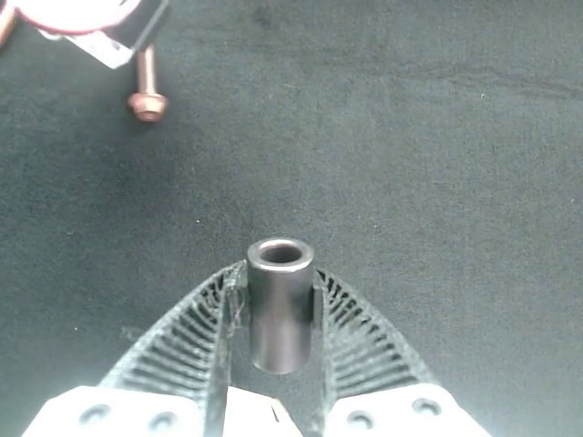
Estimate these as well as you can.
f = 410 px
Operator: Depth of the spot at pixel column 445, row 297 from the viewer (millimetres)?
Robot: ~254 mm
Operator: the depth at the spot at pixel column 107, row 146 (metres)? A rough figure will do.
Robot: ~0.24 m
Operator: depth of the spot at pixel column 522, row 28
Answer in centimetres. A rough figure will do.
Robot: ~29 cm
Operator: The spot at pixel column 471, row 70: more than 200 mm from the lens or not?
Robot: yes
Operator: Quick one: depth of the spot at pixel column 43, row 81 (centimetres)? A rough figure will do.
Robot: ~24 cm
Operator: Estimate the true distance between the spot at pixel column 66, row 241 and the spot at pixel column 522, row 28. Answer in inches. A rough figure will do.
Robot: ~13 in
